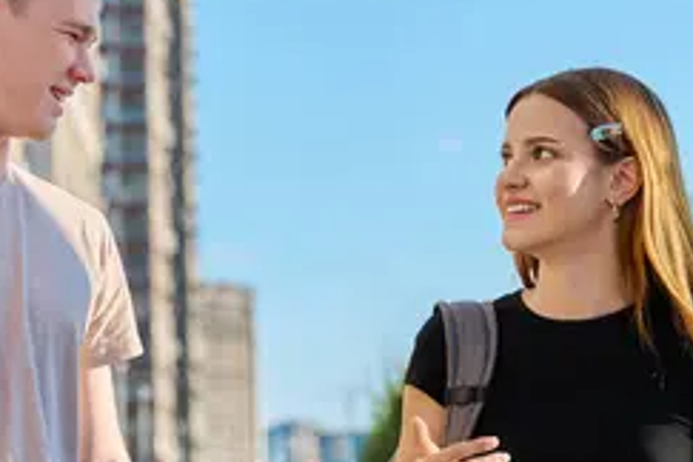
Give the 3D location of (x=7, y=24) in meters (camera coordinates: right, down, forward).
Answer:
(-0.48, -0.29, 3.43)

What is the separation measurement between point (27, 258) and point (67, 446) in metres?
0.27

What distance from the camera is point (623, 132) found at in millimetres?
3743

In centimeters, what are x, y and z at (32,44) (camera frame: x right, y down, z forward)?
(-44, -26, 344)

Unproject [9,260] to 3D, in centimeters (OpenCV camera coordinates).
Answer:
(-46, 4, 330)

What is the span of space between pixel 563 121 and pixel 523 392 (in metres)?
0.42

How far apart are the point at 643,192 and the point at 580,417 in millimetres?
374

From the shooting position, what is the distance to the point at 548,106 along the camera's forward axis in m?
3.76

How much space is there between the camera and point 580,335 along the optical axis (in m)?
3.70

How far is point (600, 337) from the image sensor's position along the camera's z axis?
370 cm

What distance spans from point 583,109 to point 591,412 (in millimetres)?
467

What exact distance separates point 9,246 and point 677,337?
1.04m

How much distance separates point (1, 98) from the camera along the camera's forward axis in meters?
3.41

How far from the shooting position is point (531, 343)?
12.1ft

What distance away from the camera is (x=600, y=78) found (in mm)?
3778

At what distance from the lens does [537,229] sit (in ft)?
12.2

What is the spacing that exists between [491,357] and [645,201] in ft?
1.11

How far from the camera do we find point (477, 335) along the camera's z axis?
3.68m
